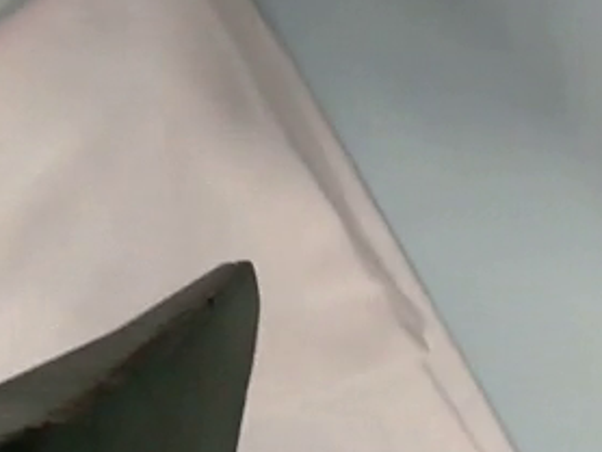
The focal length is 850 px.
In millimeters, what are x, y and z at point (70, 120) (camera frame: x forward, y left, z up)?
(224, 58, 27)

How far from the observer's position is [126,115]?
221mm

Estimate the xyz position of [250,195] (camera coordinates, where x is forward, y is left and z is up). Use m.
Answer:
(0.221, 0.013, 0.007)

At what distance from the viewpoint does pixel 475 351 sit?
8.80 inches

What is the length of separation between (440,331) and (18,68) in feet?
0.420

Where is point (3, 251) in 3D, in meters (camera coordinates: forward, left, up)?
(0.245, 0.081, -0.008)

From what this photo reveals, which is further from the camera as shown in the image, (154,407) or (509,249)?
(509,249)

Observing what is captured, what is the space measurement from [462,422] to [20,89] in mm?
148

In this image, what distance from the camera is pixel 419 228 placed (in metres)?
0.213

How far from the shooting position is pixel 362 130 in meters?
0.207

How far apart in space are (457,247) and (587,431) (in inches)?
2.73

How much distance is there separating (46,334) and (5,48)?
8.2cm

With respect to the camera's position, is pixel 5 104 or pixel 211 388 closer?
pixel 211 388

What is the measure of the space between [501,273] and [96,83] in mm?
114

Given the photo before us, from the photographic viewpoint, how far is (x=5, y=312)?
252 mm

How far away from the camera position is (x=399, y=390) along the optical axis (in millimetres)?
233

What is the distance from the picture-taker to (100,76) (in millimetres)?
218

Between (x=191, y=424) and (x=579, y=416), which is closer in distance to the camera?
(x=191, y=424)

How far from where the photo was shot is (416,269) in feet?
0.713

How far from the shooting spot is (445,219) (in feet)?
0.692

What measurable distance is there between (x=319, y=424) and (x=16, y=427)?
174 mm
